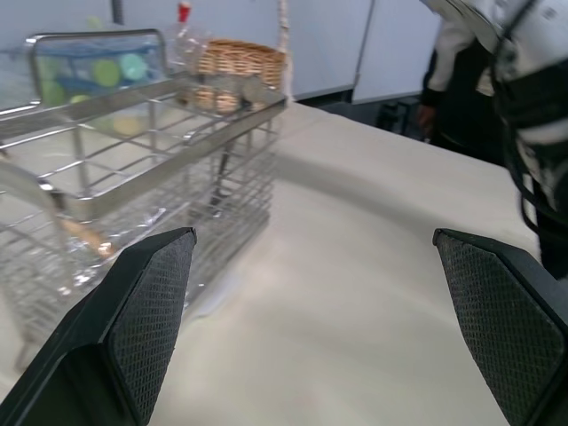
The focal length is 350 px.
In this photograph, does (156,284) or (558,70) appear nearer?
(156,284)

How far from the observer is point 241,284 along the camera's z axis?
29.0 cm

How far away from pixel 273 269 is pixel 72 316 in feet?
0.827

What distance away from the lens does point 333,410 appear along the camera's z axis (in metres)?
0.209

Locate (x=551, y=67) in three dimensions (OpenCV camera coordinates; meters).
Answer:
(0.175, -0.096, 0.226)

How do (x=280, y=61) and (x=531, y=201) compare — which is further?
(x=280, y=61)

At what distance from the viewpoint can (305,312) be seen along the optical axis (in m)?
0.273

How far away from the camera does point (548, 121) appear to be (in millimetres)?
237

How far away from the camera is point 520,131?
25.6 cm

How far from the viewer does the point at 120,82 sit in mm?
462

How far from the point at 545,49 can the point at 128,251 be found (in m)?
0.279

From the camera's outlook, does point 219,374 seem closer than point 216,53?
Yes

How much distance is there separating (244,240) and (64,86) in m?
0.365

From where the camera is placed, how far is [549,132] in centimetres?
23.9

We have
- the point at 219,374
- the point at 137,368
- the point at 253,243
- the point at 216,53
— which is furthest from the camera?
the point at 216,53

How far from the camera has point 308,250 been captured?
1.110 ft

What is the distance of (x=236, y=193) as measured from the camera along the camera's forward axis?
0.879 feet

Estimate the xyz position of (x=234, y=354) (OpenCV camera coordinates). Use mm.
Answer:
(-32, 94, 234)

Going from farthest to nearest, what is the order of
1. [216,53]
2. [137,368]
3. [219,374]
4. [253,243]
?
[216,53]
[253,243]
[219,374]
[137,368]

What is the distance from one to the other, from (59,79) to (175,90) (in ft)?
1.026

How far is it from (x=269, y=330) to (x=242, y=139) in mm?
137

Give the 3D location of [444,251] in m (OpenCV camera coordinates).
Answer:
(0.045, 0.010, 0.097)

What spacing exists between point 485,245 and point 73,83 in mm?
531
